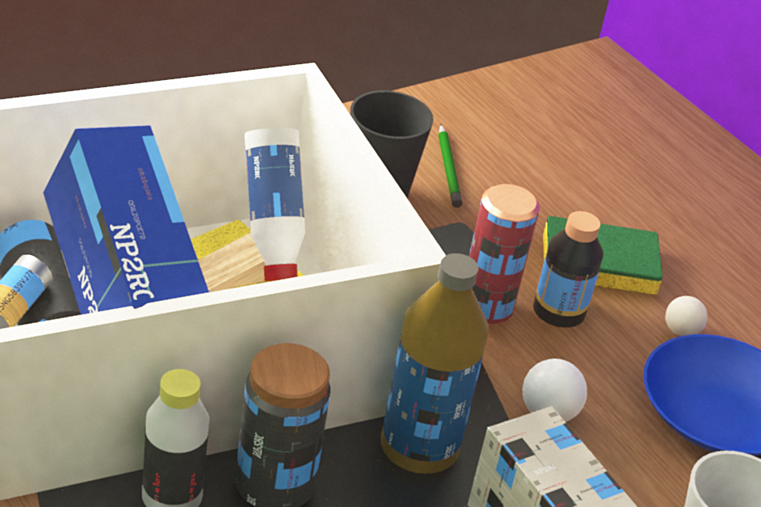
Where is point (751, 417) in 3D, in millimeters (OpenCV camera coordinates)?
(339, 150, 1392)

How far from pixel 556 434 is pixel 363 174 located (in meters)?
0.294

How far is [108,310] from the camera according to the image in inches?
46.62

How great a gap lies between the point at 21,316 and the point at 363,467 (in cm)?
31.3

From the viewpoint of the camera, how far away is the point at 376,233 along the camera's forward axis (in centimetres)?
133.6

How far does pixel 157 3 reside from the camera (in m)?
3.150

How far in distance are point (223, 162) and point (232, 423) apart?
0.304 metres

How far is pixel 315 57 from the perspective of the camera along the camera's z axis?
120.99 inches

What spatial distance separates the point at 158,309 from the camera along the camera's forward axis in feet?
3.766

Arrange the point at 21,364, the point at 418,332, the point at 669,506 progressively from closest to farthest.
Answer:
the point at 21,364
the point at 418,332
the point at 669,506

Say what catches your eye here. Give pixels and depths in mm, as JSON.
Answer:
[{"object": "pen", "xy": [449, 168], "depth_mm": 1619}]

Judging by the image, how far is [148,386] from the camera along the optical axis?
1.189 meters

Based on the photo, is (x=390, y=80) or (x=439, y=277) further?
(x=390, y=80)

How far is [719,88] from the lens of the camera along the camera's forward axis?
1.763 metres

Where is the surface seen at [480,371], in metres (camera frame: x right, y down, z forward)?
(0.092, 0.108, 1.394)

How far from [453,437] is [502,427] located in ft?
0.239

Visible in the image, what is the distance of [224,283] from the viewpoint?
1.377 metres
